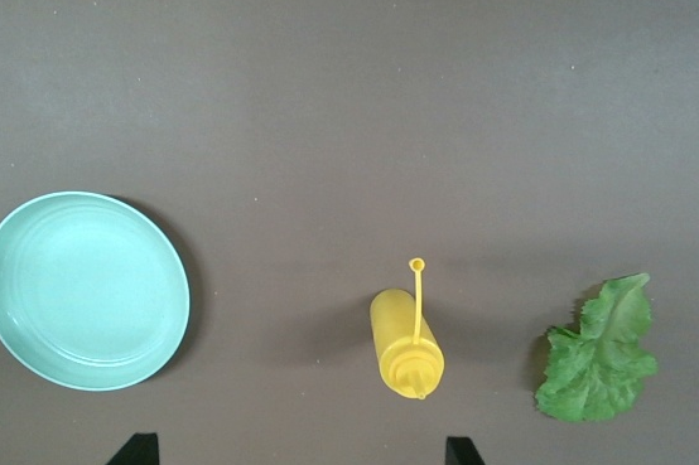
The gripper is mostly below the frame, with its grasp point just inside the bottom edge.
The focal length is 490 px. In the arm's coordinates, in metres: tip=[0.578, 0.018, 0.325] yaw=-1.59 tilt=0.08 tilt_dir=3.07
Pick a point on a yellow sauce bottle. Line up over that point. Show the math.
Yellow sauce bottle: at (405, 344)
Going straight down, the gripper lands at: (326, 267)
Gap right in the image: about 0.060 m
Gap up in the image: about -0.031 m
Image right, in the arm's axes = (cos(yaw), sin(yaw)) = (cos(-1.59), sin(-1.59)) = (-0.019, -1.000)
Image up, in the arm's axes = (-sin(yaw), cos(yaw)) = (1.000, -0.019)
Move = gap right * image right + gap up * image up = 0.060 * (-0.019, -1.000) + (-0.031) * (1.000, -0.019) = (-0.032, -0.059) m
Target = tip + move = (0.578, 0.018) + (-0.032, -0.059) = (0.546, -0.041) m
Distance to move = sqrt((-0.032)^2 + (-0.059)^2) = 0.067 m
Lined up before moving (within 0.02 m)? 0.067 >= 0.02, so no
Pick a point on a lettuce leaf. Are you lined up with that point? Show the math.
Lettuce leaf: at (598, 358)
Going straight down, the gripper lands at: (326, 267)
Gap right in the image: about 0.278 m
Gap up in the image: about -0.097 m
Image right, in the arm's axes = (cos(yaw), sin(yaw)) = (cos(-1.59), sin(-1.59)) = (-0.019, -1.000)
Image up, in the arm's axes = (-sin(yaw), cos(yaw)) = (1.000, -0.019)
Move = gap right * image right + gap up * image up = 0.278 * (-0.019, -1.000) + (-0.097) * (1.000, -0.019) = (-0.102, -0.276) m
Target = tip + move = (0.578, 0.018) + (-0.102, -0.276) = (0.476, -0.258) m
Distance to move = sqrt((-0.102)^2 + (-0.276)^2) = 0.294 m
Lined up (within 0.02 m)? 0.294 >= 0.02, so no
